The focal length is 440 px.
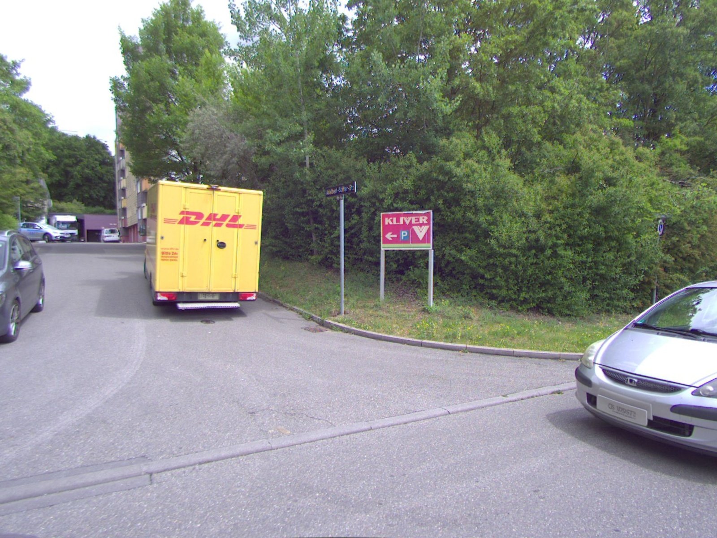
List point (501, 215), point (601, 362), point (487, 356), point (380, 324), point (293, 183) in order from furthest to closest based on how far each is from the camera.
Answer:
point (293, 183) > point (501, 215) > point (380, 324) > point (487, 356) > point (601, 362)

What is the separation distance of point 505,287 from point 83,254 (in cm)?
1768

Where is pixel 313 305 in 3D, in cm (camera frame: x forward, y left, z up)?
(1024, 105, -82)

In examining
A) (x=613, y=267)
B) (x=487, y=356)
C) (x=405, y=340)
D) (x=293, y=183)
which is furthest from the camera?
(x=293, y=183)

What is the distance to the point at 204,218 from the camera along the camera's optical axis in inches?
337

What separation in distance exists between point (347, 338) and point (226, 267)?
288cm

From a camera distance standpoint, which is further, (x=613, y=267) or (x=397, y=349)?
(x=613, y=267)

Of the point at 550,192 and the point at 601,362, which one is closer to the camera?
the point at 601,362

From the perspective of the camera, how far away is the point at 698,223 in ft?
44.1

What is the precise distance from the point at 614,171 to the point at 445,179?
11.9 ft

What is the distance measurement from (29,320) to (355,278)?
7144mm

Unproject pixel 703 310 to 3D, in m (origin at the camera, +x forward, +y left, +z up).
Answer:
(5.46, -4.13, -0.49)

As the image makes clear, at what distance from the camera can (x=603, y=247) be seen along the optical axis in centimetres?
1093

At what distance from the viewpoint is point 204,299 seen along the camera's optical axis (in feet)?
29.0

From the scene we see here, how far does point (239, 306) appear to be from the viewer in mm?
9724

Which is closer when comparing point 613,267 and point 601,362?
point 601,362

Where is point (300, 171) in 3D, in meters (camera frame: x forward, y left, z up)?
(12.63, 1.70, 2.67)

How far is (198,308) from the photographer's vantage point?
849 centimetres

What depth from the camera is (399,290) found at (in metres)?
10.9

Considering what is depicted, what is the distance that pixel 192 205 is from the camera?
839cm

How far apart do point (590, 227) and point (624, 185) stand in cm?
113

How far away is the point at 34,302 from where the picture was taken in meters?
8.48

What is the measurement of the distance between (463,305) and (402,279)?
2.25 meters
